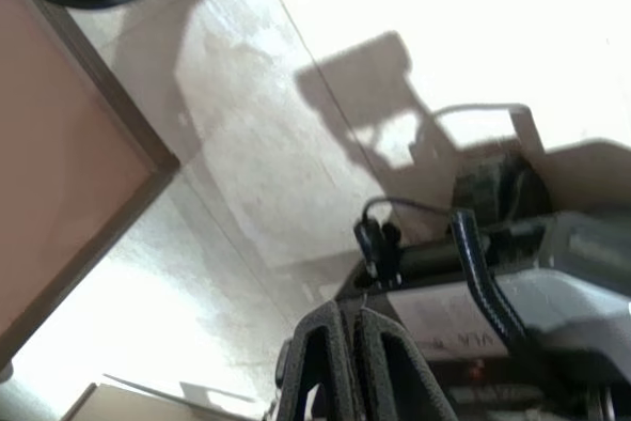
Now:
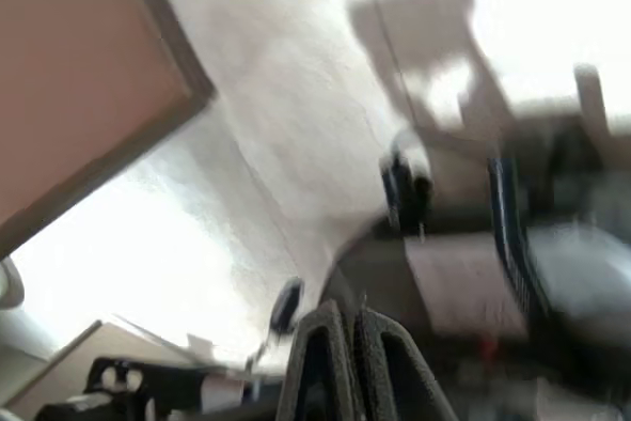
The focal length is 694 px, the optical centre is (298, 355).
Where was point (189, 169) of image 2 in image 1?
[163, 234]
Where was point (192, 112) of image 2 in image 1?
[161, 187]
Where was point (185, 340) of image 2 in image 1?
[179, 388]
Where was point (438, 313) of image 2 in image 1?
[425, 347]
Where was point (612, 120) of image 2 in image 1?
[546, 141]
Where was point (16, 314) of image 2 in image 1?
[7, 388]
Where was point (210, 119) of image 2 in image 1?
[178, 187]
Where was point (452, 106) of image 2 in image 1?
[403, 152]
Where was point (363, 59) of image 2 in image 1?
[316, 121]
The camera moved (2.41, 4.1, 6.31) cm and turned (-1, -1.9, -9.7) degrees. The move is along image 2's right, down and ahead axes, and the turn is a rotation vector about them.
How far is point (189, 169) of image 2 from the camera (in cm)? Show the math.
Match in image 1: (163, 234)
Lens distortion: small
Corrected for the turn = (163, 234) rotated by (1, 1.9, 9.7) degrees = (209, 203)
Shift in y = 203 − 169 = 34 px
Pixels from centre = 203 − 355 = -152 px
Depth = (focal length × move down − pixels from centre × move ahead) ÷ shift = (694 × 4.1 − (-152) × 6.31) ÷ 34 = (2845.4 − (-959.12)) ÷ 34 = 3804.52 ÷ 34 = 111.9 cm
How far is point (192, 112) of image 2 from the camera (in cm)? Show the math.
Match in image 1: (161, 187)
Lens distortion: small
Corrected for the turn = (161, 187) rotated by (1, 1.9, 9.7) degrees = (215, 156)
Shift in y = 156 − 112 = 44 px
Pixels from centre = 156 − 355 = -199 px
Depth = (focal length × move down − pixels from centre × move ahead) ÷ shift = (694 × 4.1 − (-199) × 6.31) ÷ 44 = (2845.4 − (-1255.69)) ÷ 44 = 4101.09 ÷ 44 = 93.2 cm
